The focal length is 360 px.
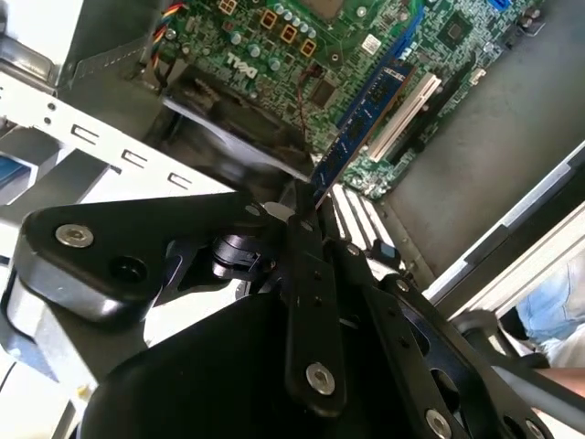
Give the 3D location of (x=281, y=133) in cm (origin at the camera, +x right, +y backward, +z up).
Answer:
(-0.7, -24.8, 5.9)

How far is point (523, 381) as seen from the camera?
448 mm

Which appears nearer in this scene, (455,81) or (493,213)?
(493,213)

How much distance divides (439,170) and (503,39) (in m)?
0.117

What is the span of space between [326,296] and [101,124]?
5.08 inches

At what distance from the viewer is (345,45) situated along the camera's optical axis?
292 millimetres

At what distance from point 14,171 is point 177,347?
1.002 ft

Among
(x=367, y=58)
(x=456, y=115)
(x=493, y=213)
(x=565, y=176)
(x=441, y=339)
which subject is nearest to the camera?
(x=441, y=339)

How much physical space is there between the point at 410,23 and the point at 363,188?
0.150 metres

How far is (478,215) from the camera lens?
26.0 centimetres

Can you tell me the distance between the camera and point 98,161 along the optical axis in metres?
0.315

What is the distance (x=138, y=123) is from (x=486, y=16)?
0.282 meters

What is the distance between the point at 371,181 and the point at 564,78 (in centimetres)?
16.8

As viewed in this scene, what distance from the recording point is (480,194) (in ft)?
0.875

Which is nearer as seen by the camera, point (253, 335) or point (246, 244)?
point (253, 335)

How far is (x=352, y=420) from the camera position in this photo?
0.064 m

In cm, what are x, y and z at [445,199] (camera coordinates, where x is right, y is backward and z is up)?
(12.6, -29.6, 1.6)

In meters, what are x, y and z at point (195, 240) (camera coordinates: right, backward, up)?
(-0.025, -0.093, -0.005)

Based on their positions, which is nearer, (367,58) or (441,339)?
(441,339)

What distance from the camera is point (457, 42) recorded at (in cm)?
29.8

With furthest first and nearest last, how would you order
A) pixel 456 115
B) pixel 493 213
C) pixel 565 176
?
pixel 456 115, pixel 493 213, pixel 565 176

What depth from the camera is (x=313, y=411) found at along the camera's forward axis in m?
0.058

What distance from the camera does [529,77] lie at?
273 mm
